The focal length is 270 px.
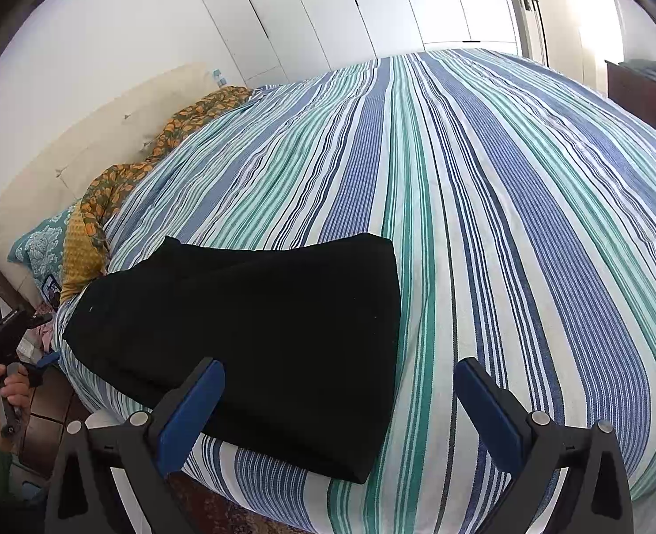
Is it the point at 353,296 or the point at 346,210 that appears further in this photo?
the point at 346,210

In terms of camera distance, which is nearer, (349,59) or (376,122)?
(376,122)

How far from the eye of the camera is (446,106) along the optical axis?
0.412 meters

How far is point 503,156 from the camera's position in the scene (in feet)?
0.883

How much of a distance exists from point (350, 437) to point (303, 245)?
20.0cm

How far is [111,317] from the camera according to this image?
0.318 m

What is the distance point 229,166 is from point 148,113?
0.902m

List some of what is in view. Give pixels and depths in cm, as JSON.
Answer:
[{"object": "bed", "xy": [532, 242], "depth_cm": 17.8}]

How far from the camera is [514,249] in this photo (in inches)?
7.15

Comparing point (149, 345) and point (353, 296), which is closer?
point (353, 296)

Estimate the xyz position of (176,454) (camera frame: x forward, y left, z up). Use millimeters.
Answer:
(58, 47, -56)

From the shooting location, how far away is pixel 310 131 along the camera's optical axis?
541 millimetres

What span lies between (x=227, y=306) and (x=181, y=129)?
3.648 ft

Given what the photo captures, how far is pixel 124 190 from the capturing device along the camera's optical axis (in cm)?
68.5

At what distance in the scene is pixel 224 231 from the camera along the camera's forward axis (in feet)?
1.261

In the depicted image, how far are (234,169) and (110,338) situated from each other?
0.434m

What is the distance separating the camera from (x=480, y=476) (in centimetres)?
8.6

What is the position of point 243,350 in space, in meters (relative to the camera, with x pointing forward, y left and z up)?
(0.193, 0.064, -0.062)
